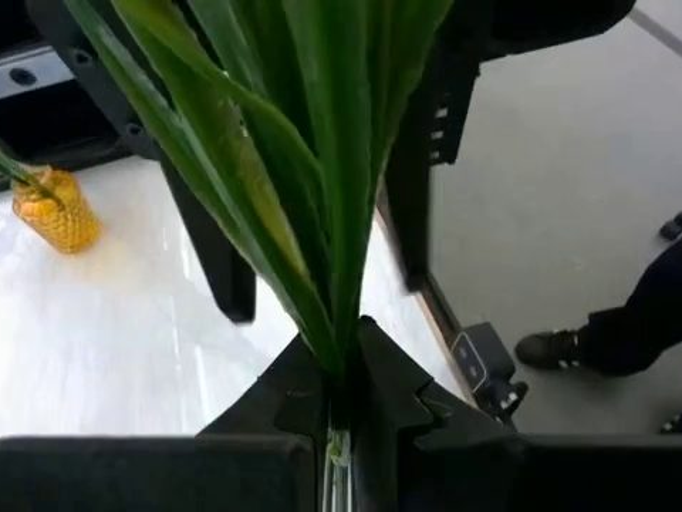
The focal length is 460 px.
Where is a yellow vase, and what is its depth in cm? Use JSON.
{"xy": [56, 211], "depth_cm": 50.9}
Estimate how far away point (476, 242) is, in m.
1.435
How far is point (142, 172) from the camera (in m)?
0.627
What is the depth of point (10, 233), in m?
0.590
